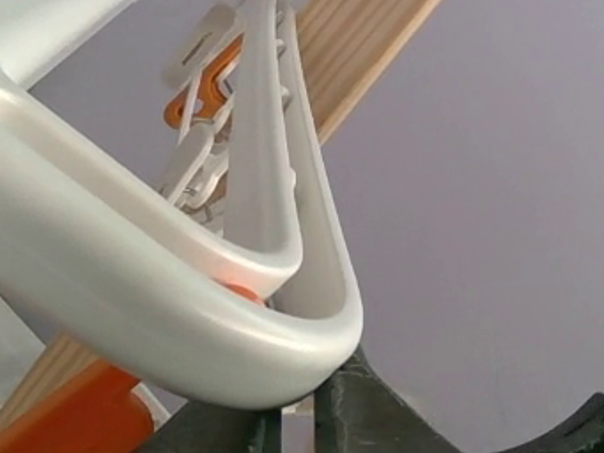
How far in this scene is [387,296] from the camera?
0.748 metres

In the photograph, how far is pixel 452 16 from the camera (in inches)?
27.27

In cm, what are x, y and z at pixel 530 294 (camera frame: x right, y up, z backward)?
(21.3, -6.4, -70.7)

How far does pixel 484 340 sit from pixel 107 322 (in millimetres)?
673

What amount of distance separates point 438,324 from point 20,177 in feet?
2.228

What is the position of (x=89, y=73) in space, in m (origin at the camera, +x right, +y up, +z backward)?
(-0.227, 0.164, -0.818)

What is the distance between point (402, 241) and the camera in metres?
0.735

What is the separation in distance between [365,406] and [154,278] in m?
0.030

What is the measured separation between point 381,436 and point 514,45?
0.651 m

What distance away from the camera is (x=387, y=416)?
0.090 metres

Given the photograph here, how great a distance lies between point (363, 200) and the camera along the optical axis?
741 millimetres

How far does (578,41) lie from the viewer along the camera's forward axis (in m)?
0.663

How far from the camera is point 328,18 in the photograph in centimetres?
34.7

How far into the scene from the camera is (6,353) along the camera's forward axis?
74.8 centimetres

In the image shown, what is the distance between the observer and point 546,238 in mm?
695

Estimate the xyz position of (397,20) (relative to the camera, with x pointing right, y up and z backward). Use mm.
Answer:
(42, 91, -335)

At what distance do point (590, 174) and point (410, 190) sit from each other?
16.3cm
